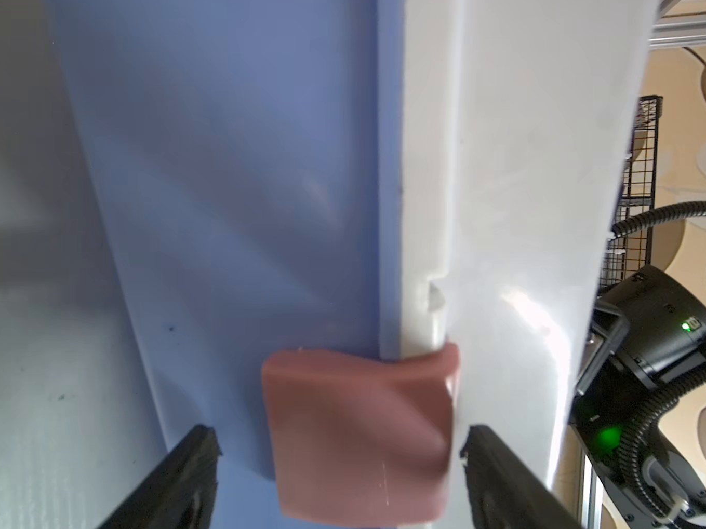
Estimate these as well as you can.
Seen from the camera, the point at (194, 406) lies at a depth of 98 millimetres.
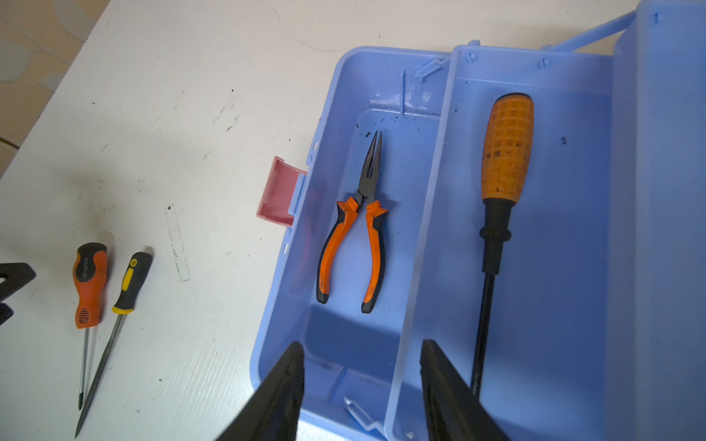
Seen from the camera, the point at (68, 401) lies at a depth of 256 millimetres.
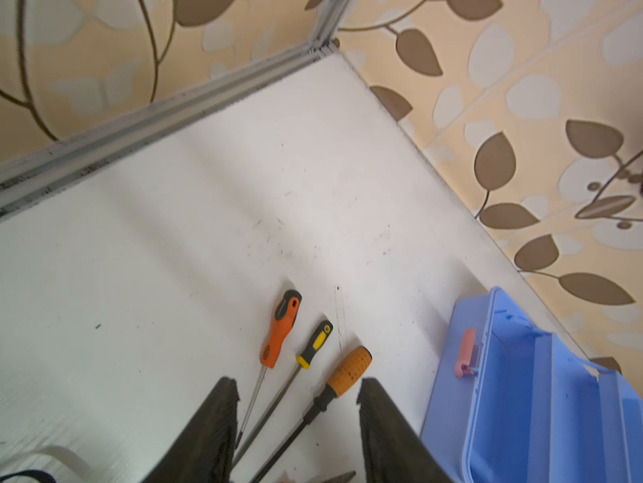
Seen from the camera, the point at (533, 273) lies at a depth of 667 millimetres.
